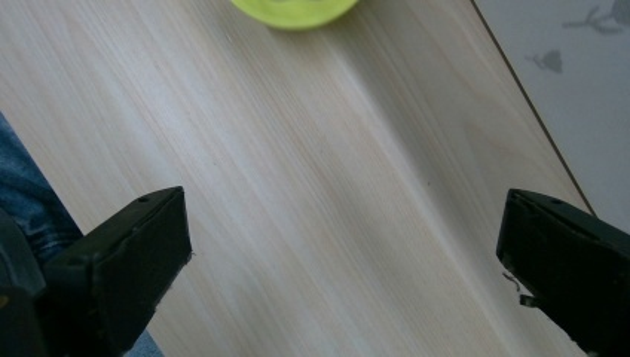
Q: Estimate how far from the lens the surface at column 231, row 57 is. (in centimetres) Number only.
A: 19.7
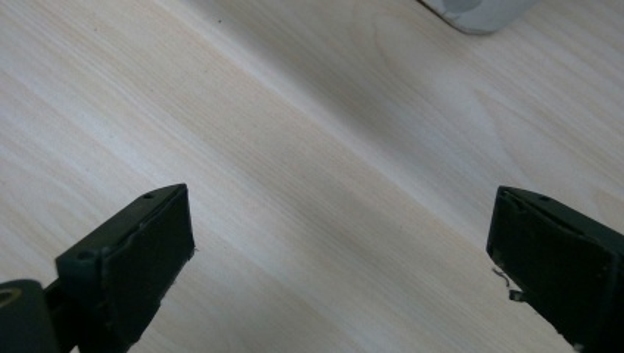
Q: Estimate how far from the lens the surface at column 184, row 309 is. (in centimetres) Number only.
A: 17.3
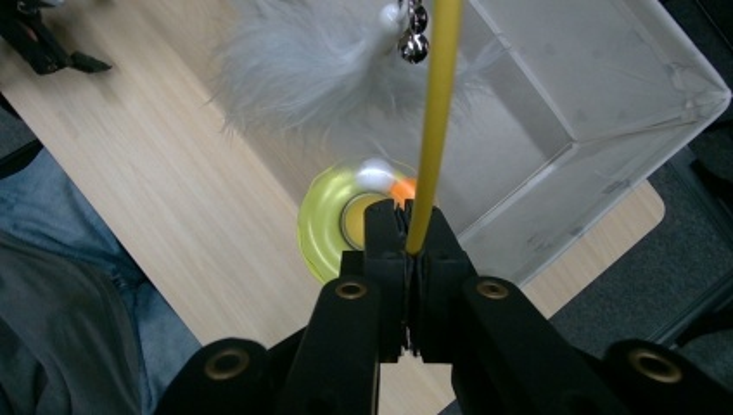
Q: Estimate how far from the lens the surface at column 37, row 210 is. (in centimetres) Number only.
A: 46.4
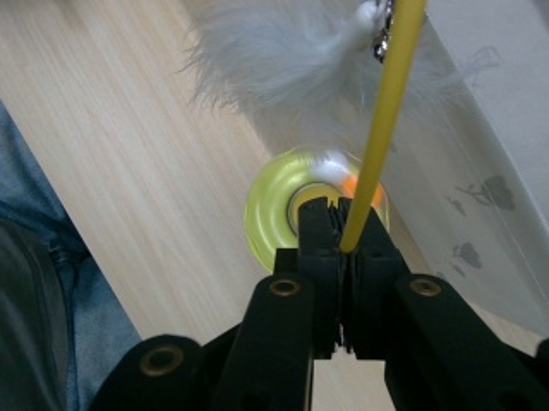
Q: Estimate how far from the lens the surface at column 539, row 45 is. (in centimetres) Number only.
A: 33.9
